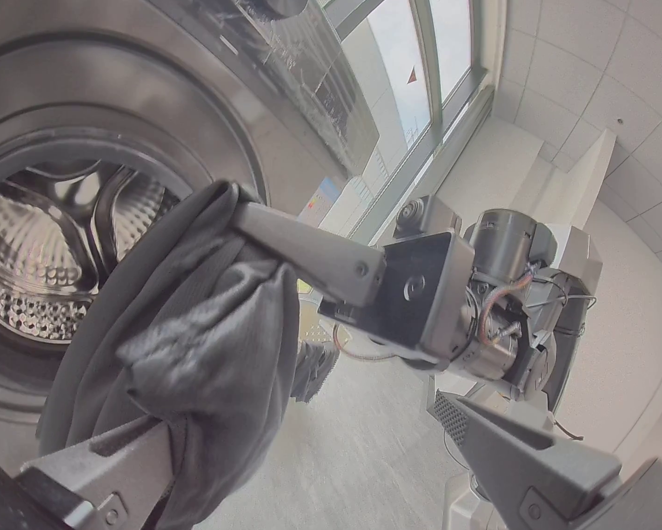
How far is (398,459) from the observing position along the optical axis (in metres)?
0.928

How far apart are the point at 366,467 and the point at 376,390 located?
2.228ft

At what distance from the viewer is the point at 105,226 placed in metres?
0.360

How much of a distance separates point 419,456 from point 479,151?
267.7cm

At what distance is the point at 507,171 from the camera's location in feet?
6.764

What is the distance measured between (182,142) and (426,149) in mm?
2193

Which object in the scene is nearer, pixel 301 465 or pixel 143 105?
pixel 143 105

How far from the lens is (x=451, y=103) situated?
1.821 meters

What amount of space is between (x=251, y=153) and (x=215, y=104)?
6.7 cm

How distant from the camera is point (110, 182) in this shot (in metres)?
0.322

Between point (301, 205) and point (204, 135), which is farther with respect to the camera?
point (301, 205)

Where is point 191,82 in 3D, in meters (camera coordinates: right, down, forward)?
(-0.107, -0.146, 0.146)

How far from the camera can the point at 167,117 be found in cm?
15.2

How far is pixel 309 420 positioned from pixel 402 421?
0.733 meters

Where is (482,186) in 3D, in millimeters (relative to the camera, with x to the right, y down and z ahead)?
(1512, -789, 2137)

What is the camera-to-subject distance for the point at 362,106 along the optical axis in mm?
311

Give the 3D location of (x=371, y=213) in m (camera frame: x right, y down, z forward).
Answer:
(0.346, -0.436, 2.011)

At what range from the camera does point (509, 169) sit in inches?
80.93

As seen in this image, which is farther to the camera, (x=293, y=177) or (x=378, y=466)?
(x=378, y=466)

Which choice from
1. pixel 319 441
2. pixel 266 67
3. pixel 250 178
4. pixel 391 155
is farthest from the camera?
pixel 391 155

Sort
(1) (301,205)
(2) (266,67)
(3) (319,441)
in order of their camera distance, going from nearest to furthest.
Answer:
1. (2) (266,67)
2. (1) (301,205)
3. (3) (319,441)

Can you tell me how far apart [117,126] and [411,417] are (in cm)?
181.1

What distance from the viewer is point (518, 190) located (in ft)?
6.594
